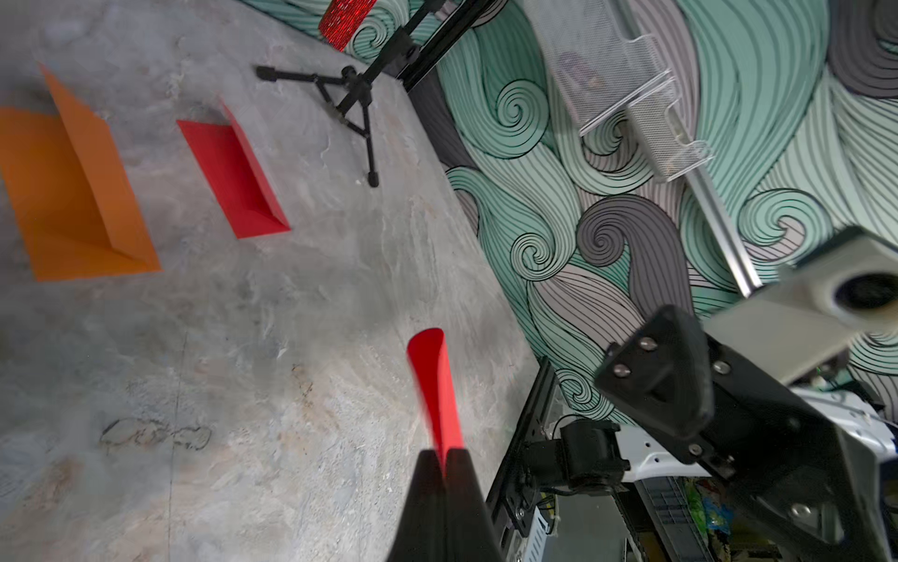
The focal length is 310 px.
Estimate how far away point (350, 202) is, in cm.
44.2
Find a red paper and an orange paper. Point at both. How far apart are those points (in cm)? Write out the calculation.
Red paper: at (220, 145), depth ≈ 32.1 cm
Orange paper: at (85, 237), depth ≈ 21.8 cm
Offset across the image ≈ 10.5 cm
Depth offset = 32.1 - 21.8 = 10.3 cm
Distance = √(offset across the image² + depth offset²) = √(10.5² + 10.3²) = 14.7 cm
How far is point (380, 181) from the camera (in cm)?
51.5
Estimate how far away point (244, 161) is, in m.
0.336
